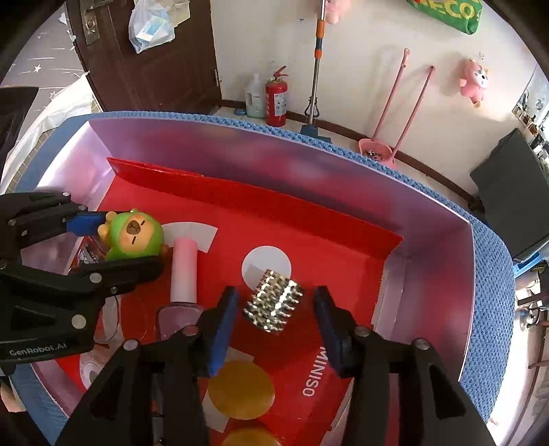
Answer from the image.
After turning the picture upside down, would the silver studded cylinder at pixel (273, 301) end up nearer the top edge than the red liner?
Answer:
yes
With y measured upward from the image's bottom edge, is the y of the red liner less than the y of the silver studded cylinder at pixel (273, 301)?
Answer:
no
Sweeping your eyes across from the left edge, would the pink tube be seen after or before the midpoint?
Answer:
before
After the wrist spins the camera 360 degrees about its viewing axis, where does the pink tube appear, right or left?
Answer:
left
